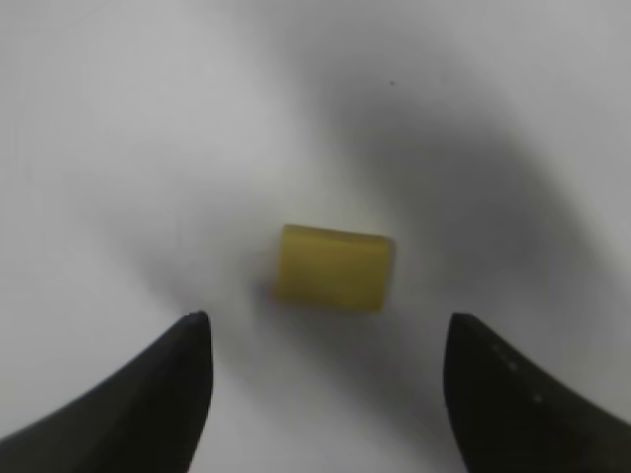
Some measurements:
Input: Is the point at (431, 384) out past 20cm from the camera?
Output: No.
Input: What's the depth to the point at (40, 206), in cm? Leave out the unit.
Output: 14.2
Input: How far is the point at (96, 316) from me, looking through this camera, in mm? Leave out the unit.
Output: 151
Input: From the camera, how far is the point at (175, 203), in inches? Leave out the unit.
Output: 5.6
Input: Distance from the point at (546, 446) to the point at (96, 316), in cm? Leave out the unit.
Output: 12.9
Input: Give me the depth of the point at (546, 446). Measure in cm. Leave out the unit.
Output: 7.0
